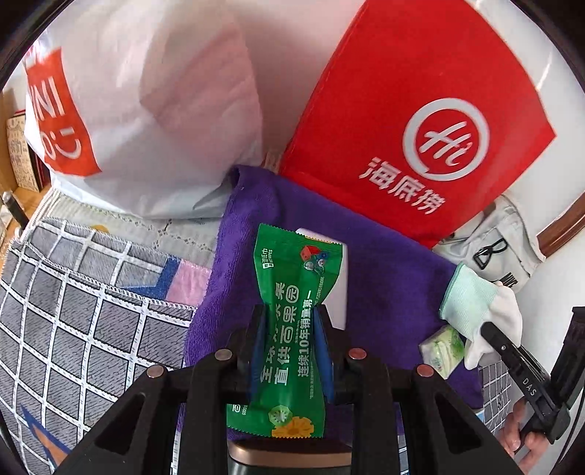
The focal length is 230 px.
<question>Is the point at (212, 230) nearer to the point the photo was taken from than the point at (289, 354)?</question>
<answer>no</answer>
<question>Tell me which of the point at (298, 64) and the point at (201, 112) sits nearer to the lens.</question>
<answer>In the comparison between the point at (298, 64) and the point at (201, 112), the closer to the camera is the point at (201, 112).</answer>
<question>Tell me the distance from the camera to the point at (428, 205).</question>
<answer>The range from the camera to the point at (428, 205) is 20.6 centimeters.</answer>
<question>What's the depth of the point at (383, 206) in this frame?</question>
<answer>Looking through the camera, the point at (383, 206) is about 22.0 centimeters away.</answer>
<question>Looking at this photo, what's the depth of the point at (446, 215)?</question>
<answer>The point at (446, 215) appears at a camera distance of 21.1 centimeters.</answer>
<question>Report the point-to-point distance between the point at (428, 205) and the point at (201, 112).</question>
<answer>The point at (428, 205) and the point at (201, 112) are 22.0 centimeters apart.</answer>
